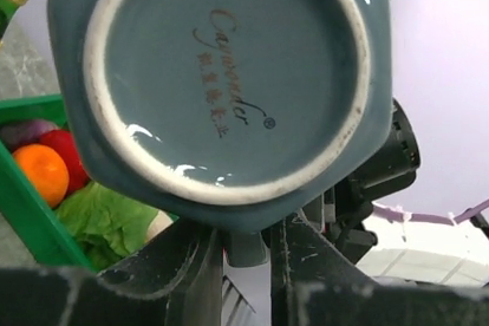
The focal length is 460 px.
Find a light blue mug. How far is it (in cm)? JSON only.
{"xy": [220, 10], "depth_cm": 7.2}
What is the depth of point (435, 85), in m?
0.76
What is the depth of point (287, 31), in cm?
7.3
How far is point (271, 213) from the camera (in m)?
0.09
